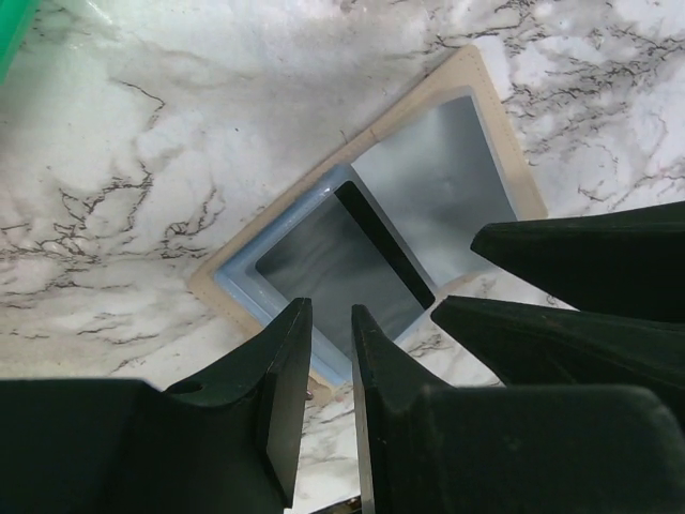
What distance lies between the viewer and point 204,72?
0.15m

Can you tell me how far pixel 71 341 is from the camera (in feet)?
0.55

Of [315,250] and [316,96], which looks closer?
[316,96]

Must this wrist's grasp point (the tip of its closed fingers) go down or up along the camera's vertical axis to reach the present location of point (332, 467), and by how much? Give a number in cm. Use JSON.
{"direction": "down", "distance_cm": 10.9}

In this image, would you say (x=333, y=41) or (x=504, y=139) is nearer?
(x=333, y=41)

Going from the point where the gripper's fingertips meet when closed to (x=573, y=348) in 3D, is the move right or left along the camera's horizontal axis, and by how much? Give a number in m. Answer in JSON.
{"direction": "right", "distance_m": 0.068}

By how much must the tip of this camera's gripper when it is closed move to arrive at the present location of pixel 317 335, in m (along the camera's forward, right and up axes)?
(0.055, -0.007, -0.017)

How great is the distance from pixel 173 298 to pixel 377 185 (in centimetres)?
10.1

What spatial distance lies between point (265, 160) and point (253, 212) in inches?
0.88

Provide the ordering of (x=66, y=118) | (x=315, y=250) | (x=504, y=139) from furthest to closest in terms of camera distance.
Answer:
(x=504, y=139), (x=315, y=250), (x=66, y=118)

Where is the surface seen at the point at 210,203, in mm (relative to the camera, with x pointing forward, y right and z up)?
(168, -54, 23)

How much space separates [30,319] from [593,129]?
285 mm

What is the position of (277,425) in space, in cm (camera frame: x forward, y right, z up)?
(7.4, -1.2, -2.9)

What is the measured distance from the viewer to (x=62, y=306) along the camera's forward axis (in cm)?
16.2

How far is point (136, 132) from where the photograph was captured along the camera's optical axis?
0.486 ft

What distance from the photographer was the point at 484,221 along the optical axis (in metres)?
0.22

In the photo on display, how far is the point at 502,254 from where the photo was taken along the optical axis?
0.16m

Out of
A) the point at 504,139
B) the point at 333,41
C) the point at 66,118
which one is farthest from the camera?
the point at 504,139

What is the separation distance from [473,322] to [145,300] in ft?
0.43

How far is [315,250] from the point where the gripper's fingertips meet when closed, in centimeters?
4.6

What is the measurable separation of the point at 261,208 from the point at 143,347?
0.08m

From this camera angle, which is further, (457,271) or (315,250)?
(457,271)

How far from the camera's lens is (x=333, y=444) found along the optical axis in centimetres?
25.2

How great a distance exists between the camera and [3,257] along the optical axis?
0.485 feet

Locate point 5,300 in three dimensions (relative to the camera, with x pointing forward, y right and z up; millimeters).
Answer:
(153, -126, -14)

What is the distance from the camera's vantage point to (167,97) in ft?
0.48

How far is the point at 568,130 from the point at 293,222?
0.520 ft
